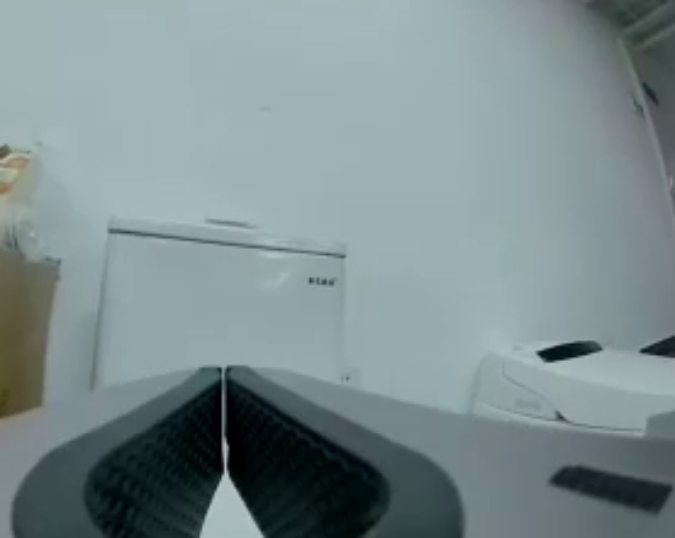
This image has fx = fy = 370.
Q: Is the spot at [515, 25] more in the foreground than the white cistern at [220, 295]? True or false?
A: False.
Q: Is the spot at [237, 27] out past 500 mm from the camera? True or false?
A: True.
Q: Relative to the camera, is the spot at [45, 152] nearer than the spot at [420, 18]? True or false?
A: True.
Q: What depth does the camera see the spot at [486, 249] at?
A: Roughly 1094 mm.
Q: Depth reading at the spot at [381, 198]?
A: Roughly 911 mm.
